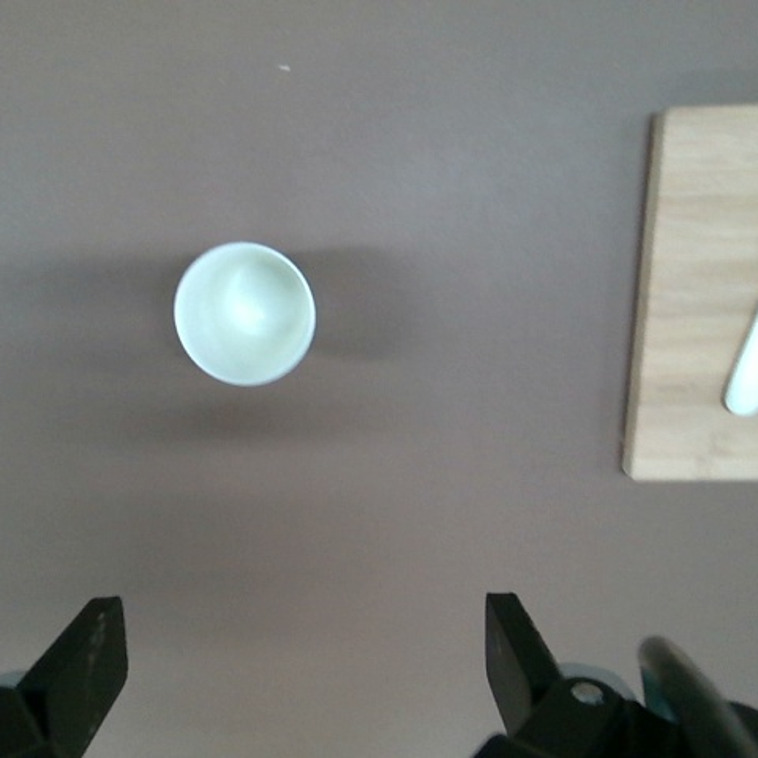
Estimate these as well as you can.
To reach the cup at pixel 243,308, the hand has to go left.
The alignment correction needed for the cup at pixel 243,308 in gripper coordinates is 0.054 m left and 0.079 m up.
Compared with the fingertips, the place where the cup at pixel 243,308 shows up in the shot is higher.
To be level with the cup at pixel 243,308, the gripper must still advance 0.254 m.
